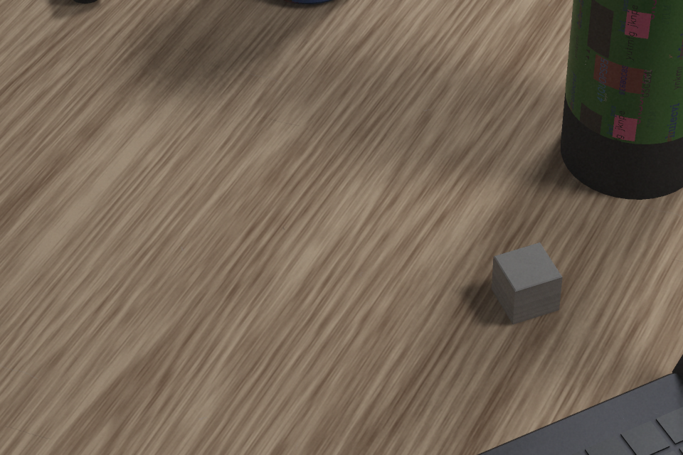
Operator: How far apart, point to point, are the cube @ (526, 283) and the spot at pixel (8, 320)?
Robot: 25.7 cm.
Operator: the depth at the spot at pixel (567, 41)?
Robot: 101.1 cm.
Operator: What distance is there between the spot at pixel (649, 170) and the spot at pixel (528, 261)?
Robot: 9.5 cm.
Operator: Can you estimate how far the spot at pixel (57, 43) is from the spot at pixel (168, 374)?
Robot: 26.3 cm.
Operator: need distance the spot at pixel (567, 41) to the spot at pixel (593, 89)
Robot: 13.5 cm.
